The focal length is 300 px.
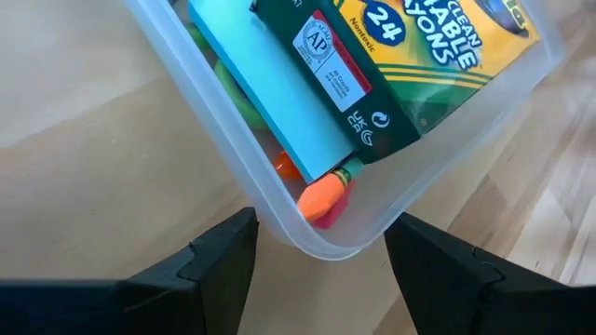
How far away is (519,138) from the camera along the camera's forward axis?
218 millimetres

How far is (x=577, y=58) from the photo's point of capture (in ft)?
0.972

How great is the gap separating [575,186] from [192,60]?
0.962ft

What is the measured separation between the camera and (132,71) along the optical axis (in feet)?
0.366

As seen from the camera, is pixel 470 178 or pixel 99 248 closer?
pixel 99 248

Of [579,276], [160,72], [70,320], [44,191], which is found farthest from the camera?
[579,276]

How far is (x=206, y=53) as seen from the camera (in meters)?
0.114

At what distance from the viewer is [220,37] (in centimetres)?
10.8

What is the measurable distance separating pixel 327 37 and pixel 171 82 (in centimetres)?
6.2

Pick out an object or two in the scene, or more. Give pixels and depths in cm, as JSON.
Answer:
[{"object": "pink-tipped pencil", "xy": [320, 197], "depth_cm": 10.6}, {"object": "yellow-green crayon pack", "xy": [438, 37], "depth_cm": 10.4}]

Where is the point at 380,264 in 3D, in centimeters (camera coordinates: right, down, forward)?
(3.8, 4.4, 14.1)

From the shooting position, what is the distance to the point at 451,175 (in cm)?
17.6

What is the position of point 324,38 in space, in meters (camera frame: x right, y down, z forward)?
(0.008, -0.044, 0.100)

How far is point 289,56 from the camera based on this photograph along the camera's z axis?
11.2cm

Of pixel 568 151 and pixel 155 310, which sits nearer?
pixel 155 310

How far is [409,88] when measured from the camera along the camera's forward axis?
0.323 feet

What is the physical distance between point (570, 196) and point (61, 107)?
0.320m

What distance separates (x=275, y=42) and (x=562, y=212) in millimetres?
244
